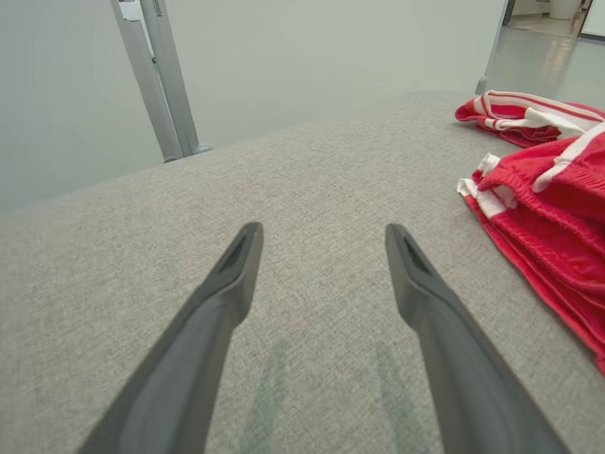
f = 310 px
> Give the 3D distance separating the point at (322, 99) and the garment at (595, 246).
66.0 cm.
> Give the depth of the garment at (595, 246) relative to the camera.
15.1 cm.
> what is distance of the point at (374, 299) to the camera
16.2 cm.
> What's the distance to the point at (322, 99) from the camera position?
72.2 cm.
